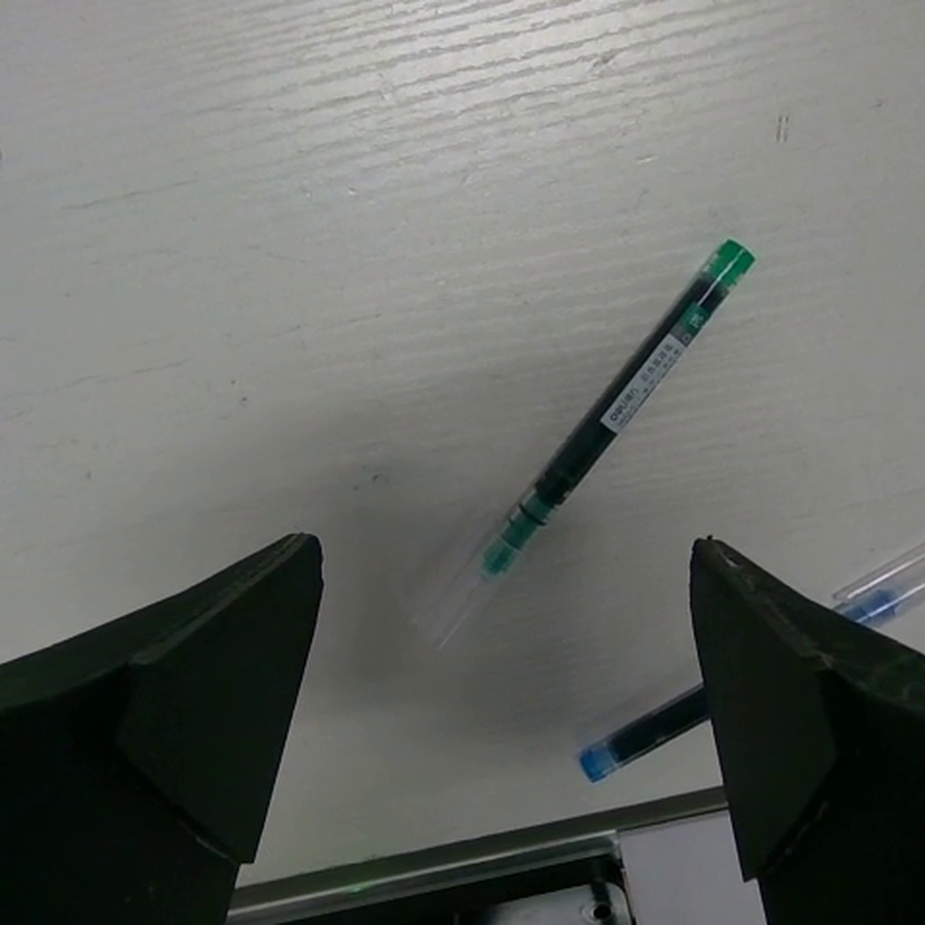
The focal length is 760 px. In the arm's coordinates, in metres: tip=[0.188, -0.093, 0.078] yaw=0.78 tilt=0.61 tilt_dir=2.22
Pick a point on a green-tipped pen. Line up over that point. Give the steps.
Green-tipped pen: at (592, 440)
Going straight down, the gripper lands at: (490, 461)
Offset right in the picture ≈ 0.028 m
Offset up in the picture ≈ 0.007 m
Picture right, in the arm's axes = (cos(yaw), sin(yaw)) = (cos(0.78), sin(0.78)) = (0.711, 0.703)
Picture up, in the arm's axes = (-sin(yaw), cos(yaw)) = (-0.703, 0.711)
Move = offset right · picture right + offset up · picture up = 0.028 · (0.711, 0.703) + 0.007 · (-0.703, 0.711) = (0.015, 0.025) m
Target = tip + move = (0.188, -0.093) + (0.015, 0.025) = (0.203, -0.068) m
Length of the move = √(0.015² + 0.025²) = 0.029 m
Lined up already (within 0.02 m)? 0.029 ≥ 0.02, so no
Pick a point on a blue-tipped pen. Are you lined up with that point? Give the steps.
Blue-tipped pen: at (900, 584)
Going straight down, the gripper lands at: (490, 461)
Offset right in the picture ≈ 0.129 m
Offset up in the picture ≈ -0.043 m
Picture right, in the arm's axes = (cos(yaw), sin(yaw)) = (cos(0.78), sin(0.78)) = (0.711, 0.703)
Picture up, in the arm's axes = (-sin(yaw), cos(yaw)) = (-0.703, 0.711)
Move = offset right · picture right + offset up · picture up = 0.129 · (0.711, 0.703) + (-0.043) · (-0.703, 0.711) = (0.122, 0.060) m
Target = tip + move = (0.188, -0.093) + (0.122, 0.060) = (0.310, -0.033) m
Length of the move = √(0.122² + 0.060²) = 0.136 m
Lined up (within 0.02 m)? 0.136 ≥ 0.02, so no
